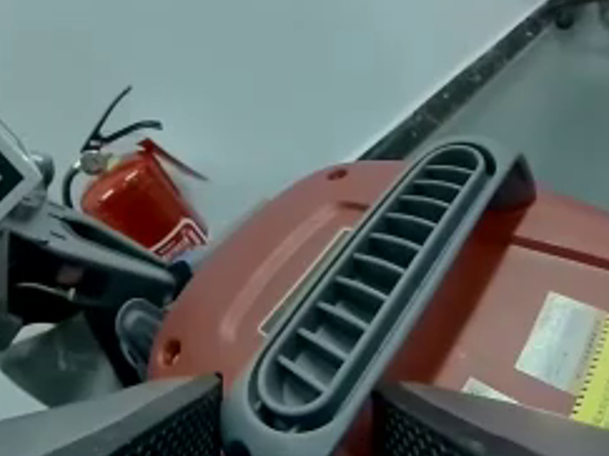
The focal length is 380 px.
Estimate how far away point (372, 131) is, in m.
0.866
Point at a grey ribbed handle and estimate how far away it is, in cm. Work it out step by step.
Position in the image: (372, 261)
Edges: (294, 291), (399, 350)
Apparent size = sqrt((399 - 294)**2 + (350 - 291)**2) = 120 px
Real size ~ 3.2 cm
Depth = focal length * real size / apparent size = 380 * 3.2 / 120 = 10.1 cm
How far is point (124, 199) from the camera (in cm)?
48.6
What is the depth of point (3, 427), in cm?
6.2
